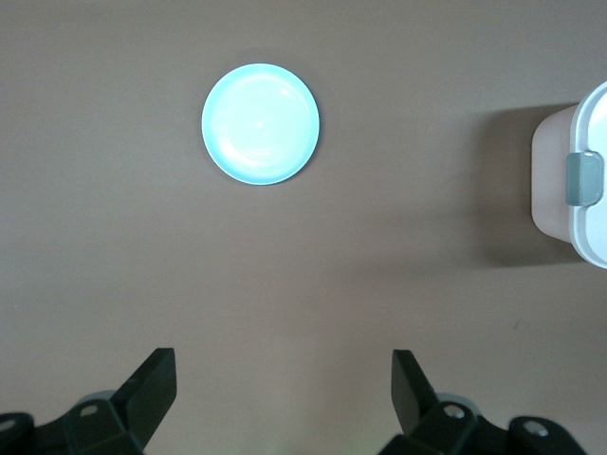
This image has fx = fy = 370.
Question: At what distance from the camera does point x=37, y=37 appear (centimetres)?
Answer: Around 58.3 cm.

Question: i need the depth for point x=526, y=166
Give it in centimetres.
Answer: Around 59.0 cm.

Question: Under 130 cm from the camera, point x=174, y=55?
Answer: Yes.

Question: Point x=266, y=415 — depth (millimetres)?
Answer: Around 663 mm.

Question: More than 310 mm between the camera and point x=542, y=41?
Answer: Yes.

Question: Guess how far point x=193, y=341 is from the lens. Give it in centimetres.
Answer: Around 64.7 cm.

